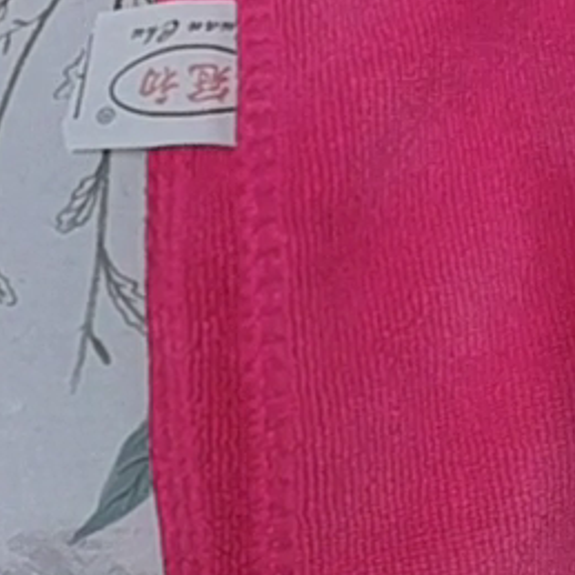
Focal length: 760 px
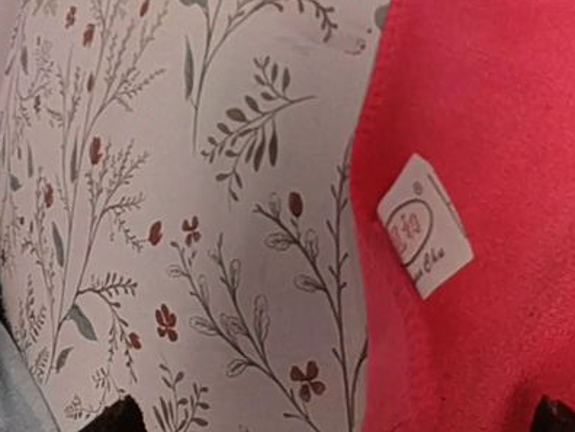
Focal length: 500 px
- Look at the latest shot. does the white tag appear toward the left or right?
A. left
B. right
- B
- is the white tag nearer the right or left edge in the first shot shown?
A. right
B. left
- B
